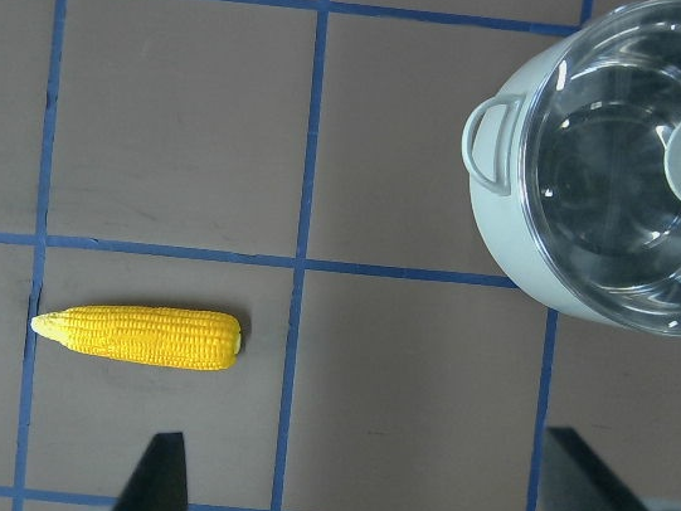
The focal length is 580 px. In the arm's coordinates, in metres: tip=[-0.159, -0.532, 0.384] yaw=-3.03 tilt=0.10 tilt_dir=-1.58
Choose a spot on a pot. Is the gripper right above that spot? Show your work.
Pot: at (588, 154)
Going straight down, the gripper lands at: (322, 293)
Offset right in the picture ≈ 0.226 m
Offset up in the picture ≈ 0.123 m
Picture right, in the arm's axes = (cos(yaw), sin(yaw)) = (cos(-3.03), sin(-3.03)) = (-0.994, -0.111)
Picture up, in the arm's axes = (-sin(yaw), cos(yaw)) = (0.111, -0.994)
Move = offset right * picture right + offset up * picture up = 0.226 * (-0.994, -0.111) + 0.123 * (0.111, -0.994) = (-0.211, -0.147) m
Target = tip + move = (-0.159, -0.532) + (-0.211, -0.147) = (-0.370, -0.679) m
Distance to move = sqrt((-0.211)^2 + (-0.147)^2) = 0.257 m
Lined up (within 0.02 m)? 0.257 >= 0.02, so no
